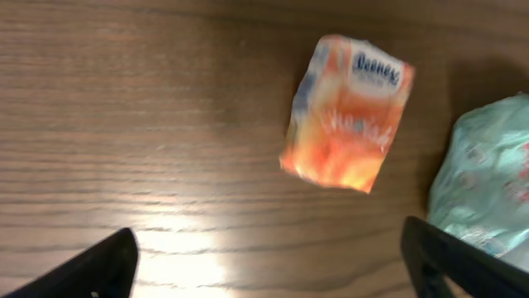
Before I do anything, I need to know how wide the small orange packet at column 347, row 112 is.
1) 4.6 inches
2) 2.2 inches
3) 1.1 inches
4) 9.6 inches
2
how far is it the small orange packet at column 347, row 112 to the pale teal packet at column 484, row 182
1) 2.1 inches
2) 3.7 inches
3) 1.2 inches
2
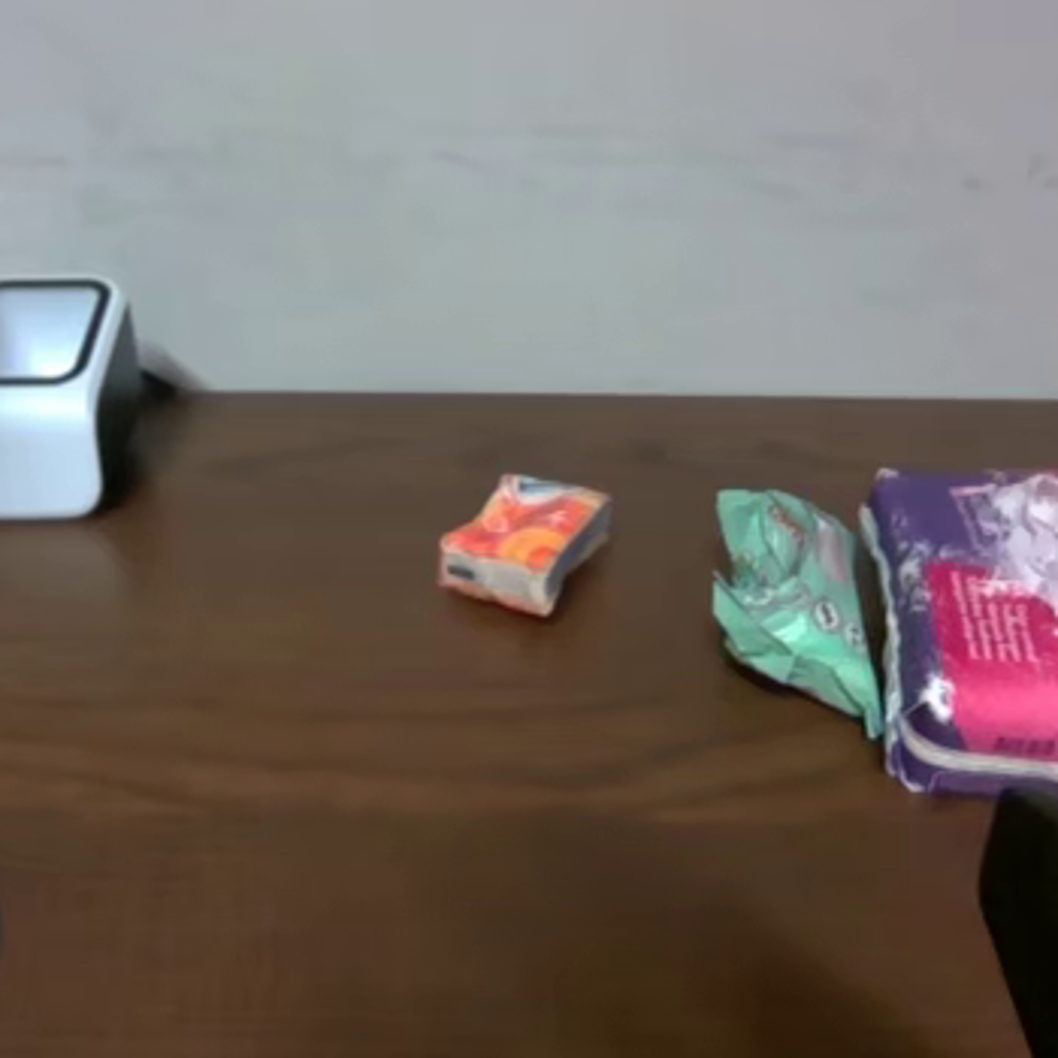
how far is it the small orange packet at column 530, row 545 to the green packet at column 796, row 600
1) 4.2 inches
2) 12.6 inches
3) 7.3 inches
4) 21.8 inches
1
